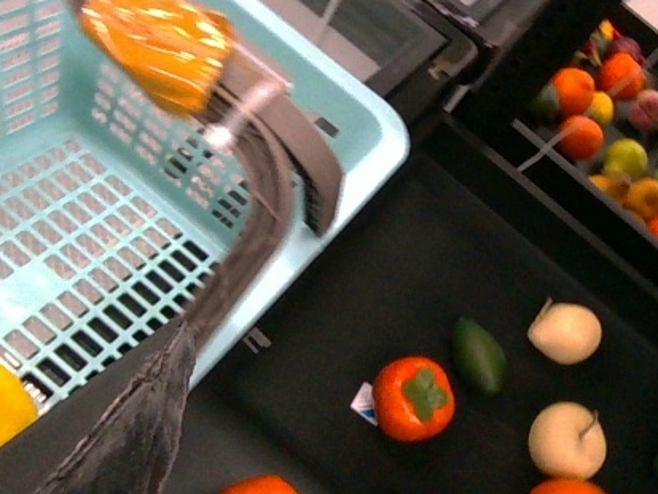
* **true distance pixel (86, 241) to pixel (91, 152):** 8 centimeters.
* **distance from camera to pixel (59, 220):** 50 centimeters.
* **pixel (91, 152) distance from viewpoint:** 54 centimeters.
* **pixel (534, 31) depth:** 78 centimeters.
